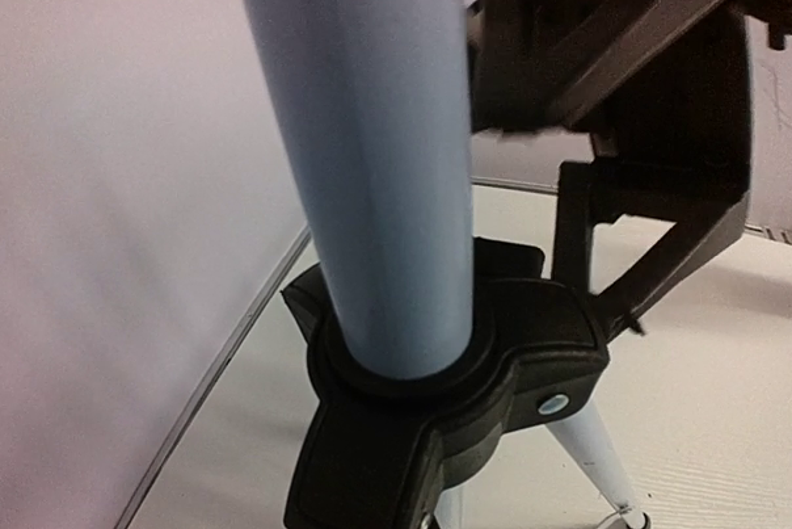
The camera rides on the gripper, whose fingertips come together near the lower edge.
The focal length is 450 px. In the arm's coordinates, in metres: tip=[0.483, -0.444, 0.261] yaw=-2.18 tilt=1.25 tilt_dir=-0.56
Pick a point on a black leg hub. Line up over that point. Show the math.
Black leg hub: pixel (441, 391)
Spot straight below the gripper: (374, 521)
Error right in the picture ≈ 0.017 m
Error up in the picture ≈ 0.009 m
Picture right, in the arm's axes = (cos(yaw), sin(yaw)) = (cos(-2.18), sin(-2.18)) = (-0.572, -0.820)
Picture up, in the arm's axes = (-sin(yaw), cos(yaw)) = (0.820, -0.572)
Move = error right × picture right + error up × picture up = 0.017 × (-0.572, -0.820) + 0.009 × (0.820, -0.572) = (-0.002, -0.019) m
Goal = tip + move = (0.483, -0.444) + (-0.002, -0.019) = (0.481, -0.463) m
Distance to move = √((-0.002)² + (-0.019)²) = 0.019 m
Lined up to begin with (within 0.02 m)? 0.019 < 0.02, so yes
